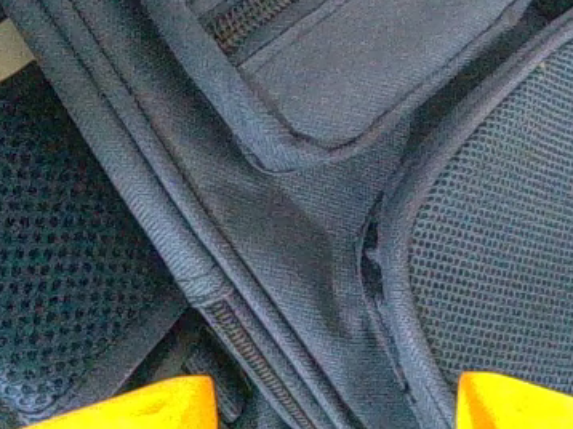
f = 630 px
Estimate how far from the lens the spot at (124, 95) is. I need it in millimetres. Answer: 126 millimeters
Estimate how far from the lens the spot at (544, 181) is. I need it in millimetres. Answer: 163 millimeters
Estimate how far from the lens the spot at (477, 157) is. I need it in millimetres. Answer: 154 millimeters
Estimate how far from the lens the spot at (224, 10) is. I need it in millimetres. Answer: 135 millimeters
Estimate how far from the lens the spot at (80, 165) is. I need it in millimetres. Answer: 140 millimeters
